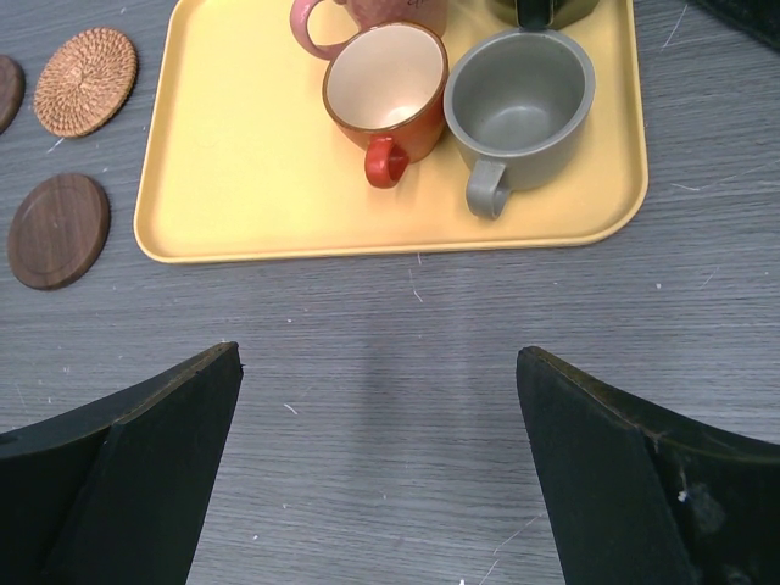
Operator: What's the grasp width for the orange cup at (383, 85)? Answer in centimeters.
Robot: 5.9 centimeters.
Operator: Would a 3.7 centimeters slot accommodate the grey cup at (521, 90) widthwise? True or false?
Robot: False.
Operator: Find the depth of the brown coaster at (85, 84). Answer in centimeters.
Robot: 37.4 centimeters.
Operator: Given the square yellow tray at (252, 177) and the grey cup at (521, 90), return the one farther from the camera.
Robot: The square yellow tray.
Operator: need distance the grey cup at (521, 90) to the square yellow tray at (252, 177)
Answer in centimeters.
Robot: 17.1 centimeters.
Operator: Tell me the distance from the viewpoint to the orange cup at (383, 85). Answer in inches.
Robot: 10.5 inches.
